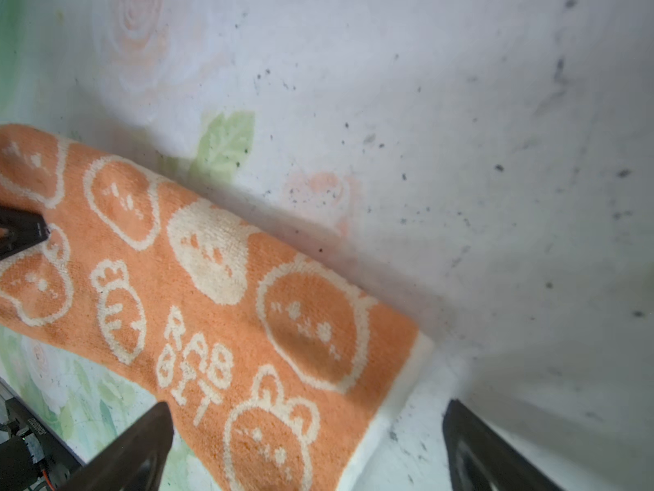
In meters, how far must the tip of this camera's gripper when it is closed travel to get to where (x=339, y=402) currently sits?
0.023

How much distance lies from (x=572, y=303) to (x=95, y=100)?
0.265m

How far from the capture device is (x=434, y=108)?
0.096 meters

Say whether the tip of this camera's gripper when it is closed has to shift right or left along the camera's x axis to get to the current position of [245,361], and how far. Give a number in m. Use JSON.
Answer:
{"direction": "left", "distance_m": 0.031}

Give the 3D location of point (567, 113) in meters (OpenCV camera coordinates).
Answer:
(0.066, -0.034, 0.082)

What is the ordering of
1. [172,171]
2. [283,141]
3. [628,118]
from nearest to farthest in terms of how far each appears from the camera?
[628,118] → [283,141] → [172,171]

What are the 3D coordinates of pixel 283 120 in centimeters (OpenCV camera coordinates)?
(-1.9, -5.0, 11.9)

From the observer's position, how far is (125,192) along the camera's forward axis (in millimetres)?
132

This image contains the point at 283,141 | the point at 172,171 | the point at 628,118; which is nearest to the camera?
the point at 628,118

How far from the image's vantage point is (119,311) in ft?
0.516

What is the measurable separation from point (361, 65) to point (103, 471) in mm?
135

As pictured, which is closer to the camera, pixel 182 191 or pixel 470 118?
pixel 470 118

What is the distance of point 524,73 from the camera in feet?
0.280

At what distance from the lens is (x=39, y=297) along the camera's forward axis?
16.2cm

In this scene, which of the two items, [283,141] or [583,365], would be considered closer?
[583,365]

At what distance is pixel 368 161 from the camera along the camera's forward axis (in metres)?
0.107

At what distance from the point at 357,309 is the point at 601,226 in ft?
0.240

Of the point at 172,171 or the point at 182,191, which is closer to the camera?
the point at 182,191

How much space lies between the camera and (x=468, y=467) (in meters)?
0.080

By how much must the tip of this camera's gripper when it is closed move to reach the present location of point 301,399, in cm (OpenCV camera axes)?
(-0.4, 0.8, 2.6)

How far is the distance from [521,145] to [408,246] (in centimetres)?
4.3

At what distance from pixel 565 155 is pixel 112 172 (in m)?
0.182

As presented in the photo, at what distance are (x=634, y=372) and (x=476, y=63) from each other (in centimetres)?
9.5

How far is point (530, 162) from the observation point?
0.285ft

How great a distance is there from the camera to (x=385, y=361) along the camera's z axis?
0.335ft

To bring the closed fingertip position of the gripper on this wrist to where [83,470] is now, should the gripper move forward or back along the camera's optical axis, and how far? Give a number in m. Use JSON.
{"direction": "back", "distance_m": 0.033}

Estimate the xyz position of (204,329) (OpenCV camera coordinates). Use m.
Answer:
(-0.063, 0.041, 0.135)
